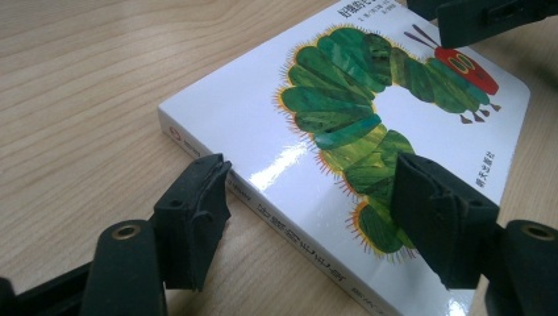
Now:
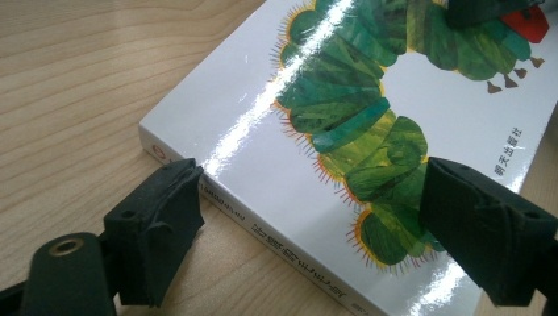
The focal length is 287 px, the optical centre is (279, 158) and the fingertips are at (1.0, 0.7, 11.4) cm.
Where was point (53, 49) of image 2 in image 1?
[67, 40]
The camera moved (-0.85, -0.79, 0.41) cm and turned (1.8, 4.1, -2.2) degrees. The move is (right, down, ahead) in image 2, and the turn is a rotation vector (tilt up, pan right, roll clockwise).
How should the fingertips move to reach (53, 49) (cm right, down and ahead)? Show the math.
Match in image 1: (67, 40)
Lens distortion: small
Without the rotation = (67, 40) rotated by (-1.8, -4.1, 2.2) degrees = (41, 35)
Disparity in y = 35 - 49 = -14 px
Pixels from centre = 35 - 158 = -123 px
Depth = (focal length * move down - pixels from centre * move ahead) / disparity = (287 * (-0.79) - (-123) * 0.41) / (-14) = (-226.73 - (-50.43)) / (-14) = -176.3 / (-14) = 12.6 cm
Right of the camera ≈ -10.1 cm
Down from the camera ≈ -4.8 cm
Offset = (right, down, depth) - fingertips = (-10.1, -4.8, 12.6) - (1.0, 0.7, 11.4) = (-11.1, -5.5, 1.2) cm
Between the fingers? no
